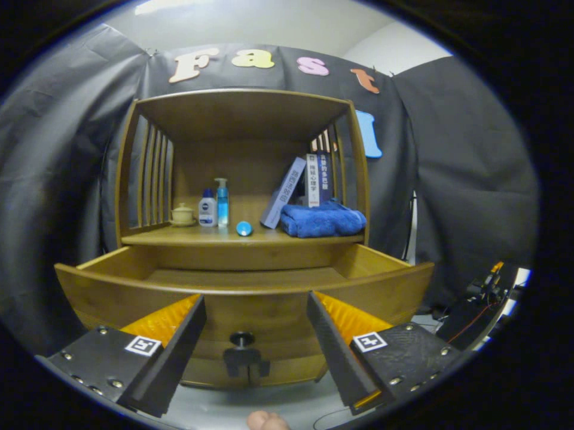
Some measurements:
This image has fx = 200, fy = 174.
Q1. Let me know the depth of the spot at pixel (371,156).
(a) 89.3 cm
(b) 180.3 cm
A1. (a)

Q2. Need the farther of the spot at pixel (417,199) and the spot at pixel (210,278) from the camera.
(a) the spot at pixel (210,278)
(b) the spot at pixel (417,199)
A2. (b)

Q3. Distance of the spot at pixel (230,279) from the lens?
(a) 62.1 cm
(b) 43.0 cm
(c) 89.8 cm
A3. (b)

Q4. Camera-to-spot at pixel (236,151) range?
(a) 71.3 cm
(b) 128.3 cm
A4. (a)

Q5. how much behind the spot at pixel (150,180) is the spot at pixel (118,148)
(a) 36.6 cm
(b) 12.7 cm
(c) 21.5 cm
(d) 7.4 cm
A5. (b)

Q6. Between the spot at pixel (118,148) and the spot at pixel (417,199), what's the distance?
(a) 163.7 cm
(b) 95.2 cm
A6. (a)

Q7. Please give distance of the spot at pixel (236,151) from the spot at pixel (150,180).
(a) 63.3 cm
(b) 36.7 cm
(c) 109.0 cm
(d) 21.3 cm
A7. (b)

